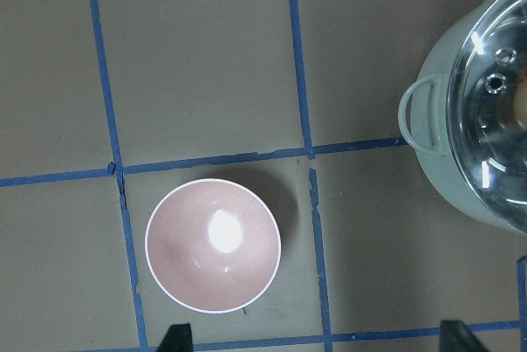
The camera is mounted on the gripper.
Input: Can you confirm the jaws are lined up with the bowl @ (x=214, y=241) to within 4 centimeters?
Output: no
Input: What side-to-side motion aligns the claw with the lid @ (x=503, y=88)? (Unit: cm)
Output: 21.4 to the right
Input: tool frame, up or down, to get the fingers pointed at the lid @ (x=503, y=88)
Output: up
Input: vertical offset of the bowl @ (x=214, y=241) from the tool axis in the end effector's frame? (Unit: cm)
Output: 4.5 down
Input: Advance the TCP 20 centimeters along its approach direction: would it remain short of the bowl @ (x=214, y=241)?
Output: yes
